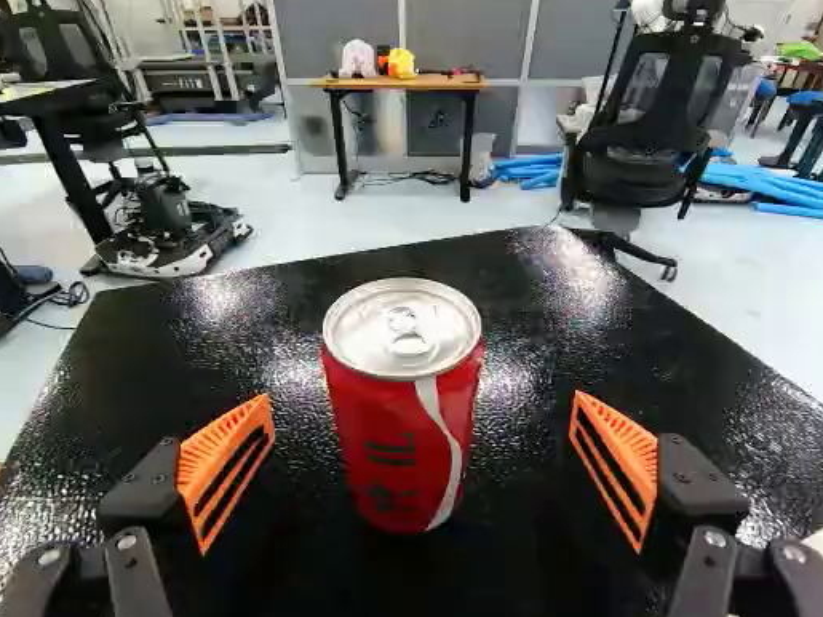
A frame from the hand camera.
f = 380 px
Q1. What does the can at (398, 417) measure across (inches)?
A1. 2 in

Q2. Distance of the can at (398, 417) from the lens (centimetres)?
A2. 12 cm

